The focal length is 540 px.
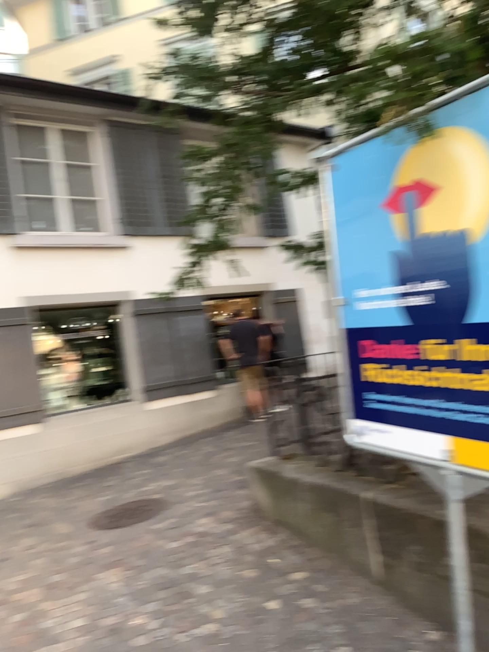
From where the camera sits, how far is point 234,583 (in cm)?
336

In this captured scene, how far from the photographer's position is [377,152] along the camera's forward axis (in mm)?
2084

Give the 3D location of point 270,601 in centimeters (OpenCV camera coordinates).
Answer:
(14, 159, 312)

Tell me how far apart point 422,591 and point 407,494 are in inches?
19.0

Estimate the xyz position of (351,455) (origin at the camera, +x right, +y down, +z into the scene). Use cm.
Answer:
(73, 91, 378)

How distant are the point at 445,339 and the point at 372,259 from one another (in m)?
0.45

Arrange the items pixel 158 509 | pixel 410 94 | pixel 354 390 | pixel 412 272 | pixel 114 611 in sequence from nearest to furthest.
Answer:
pixel 410 94 → pixel 412 272 → pixel 354 390 → pixel 114 611 → pixel 158 509

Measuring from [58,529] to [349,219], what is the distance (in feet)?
12.8

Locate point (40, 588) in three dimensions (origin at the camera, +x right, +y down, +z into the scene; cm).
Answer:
(-137, 176, 363)

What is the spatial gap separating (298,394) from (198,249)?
58.1 inches

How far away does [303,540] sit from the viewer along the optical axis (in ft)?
12.5

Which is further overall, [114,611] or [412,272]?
[114,611]

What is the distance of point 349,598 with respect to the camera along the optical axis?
9.94 feet

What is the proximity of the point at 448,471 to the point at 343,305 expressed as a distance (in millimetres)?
777

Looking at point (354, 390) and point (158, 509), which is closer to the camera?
point (354, 390)

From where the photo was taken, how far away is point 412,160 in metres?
1.94

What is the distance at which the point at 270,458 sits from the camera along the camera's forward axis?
4672mm

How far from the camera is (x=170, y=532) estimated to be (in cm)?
425

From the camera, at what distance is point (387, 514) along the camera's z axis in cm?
301

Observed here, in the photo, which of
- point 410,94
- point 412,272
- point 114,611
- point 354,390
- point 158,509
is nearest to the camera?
point 410,94

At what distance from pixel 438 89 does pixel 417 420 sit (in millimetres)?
1146

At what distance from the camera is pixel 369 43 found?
3422 mm

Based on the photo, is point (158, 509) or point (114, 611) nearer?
point (114, 611)
